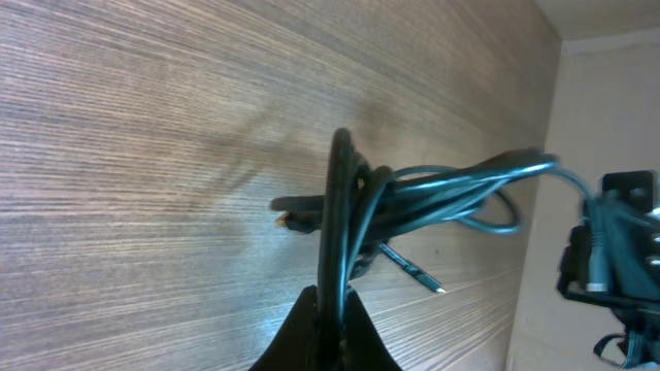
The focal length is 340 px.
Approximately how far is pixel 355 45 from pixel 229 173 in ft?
0.571

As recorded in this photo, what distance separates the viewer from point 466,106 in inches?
18.87

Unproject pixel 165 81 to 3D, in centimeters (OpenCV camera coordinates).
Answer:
(-10.7, -6.7, 21.4)

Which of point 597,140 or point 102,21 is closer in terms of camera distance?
point 102,21

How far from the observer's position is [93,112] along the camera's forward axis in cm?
19.1

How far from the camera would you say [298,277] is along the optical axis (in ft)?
1.017

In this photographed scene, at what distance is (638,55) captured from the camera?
0.629m

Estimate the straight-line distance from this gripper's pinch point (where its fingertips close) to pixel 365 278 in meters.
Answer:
0.293

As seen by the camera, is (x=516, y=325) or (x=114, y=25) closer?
(x=114, y=25)

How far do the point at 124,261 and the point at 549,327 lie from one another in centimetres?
80.8

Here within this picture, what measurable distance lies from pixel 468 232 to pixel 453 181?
44.1 centimetres

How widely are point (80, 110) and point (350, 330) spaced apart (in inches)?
7.94

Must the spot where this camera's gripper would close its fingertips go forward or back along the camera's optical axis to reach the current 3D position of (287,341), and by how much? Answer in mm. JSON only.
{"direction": "back", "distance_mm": 32}

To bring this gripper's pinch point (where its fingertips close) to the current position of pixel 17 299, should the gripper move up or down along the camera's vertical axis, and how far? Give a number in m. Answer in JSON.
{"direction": "down", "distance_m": 0.028}

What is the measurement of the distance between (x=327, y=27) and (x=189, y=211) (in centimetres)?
19.6

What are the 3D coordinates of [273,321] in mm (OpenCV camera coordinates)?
(-51, 120, 298)

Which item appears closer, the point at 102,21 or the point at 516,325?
the point at 102,21

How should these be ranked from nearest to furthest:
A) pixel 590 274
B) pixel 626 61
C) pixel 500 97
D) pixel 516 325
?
1. pixel 590 274
2. pixel 500 97
3. pixel 626 61
4. pixel 516 325

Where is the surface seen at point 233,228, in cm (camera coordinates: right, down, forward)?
(-7.6, 3.3, 26.0)

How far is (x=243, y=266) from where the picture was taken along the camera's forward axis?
0.889 ft

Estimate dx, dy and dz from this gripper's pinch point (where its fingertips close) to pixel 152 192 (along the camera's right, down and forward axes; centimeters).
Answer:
(-11.6, -3.0, 12.2)

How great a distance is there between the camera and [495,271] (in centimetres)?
63.4

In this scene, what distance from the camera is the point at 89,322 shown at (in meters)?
0.203

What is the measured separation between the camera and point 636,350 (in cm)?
30.0

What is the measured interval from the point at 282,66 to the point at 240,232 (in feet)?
0.451

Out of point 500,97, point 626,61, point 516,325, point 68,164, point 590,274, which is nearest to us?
point 68,164

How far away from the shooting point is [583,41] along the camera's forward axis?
683mm
